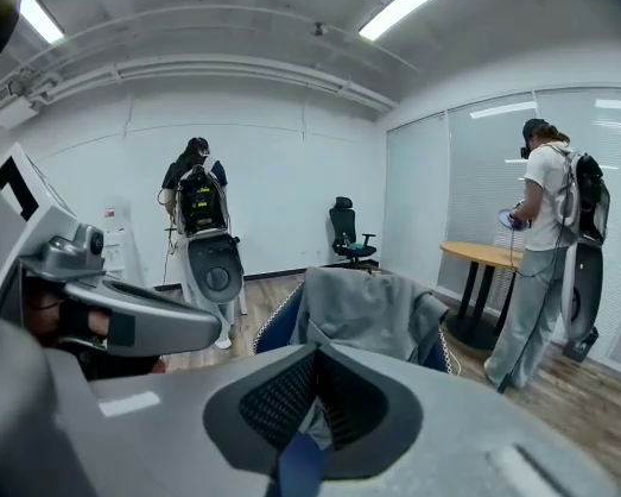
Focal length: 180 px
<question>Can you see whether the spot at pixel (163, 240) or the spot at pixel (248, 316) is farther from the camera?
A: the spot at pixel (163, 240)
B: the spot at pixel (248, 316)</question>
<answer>A</answer>
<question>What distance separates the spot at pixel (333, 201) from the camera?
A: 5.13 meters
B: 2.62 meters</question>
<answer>B</answer>
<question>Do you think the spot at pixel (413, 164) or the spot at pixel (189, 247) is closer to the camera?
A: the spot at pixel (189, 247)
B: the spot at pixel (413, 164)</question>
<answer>A</answer>
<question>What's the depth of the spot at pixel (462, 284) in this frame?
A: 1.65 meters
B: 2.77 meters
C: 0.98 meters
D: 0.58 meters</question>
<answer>A</answer>
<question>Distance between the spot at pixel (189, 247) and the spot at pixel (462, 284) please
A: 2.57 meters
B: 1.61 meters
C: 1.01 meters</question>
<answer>A</answer>
